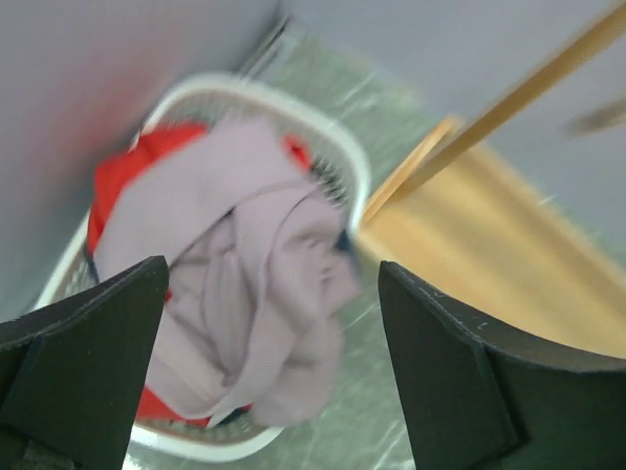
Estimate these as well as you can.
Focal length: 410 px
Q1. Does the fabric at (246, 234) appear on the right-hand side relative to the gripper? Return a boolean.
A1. false

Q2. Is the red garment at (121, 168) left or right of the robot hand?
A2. left

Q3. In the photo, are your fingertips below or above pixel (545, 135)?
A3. below

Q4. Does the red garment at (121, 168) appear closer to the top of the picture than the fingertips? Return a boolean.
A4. true

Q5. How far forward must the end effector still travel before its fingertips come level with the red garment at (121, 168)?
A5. 6.5 inches

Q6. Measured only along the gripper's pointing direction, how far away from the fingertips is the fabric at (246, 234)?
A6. 2.9 inches

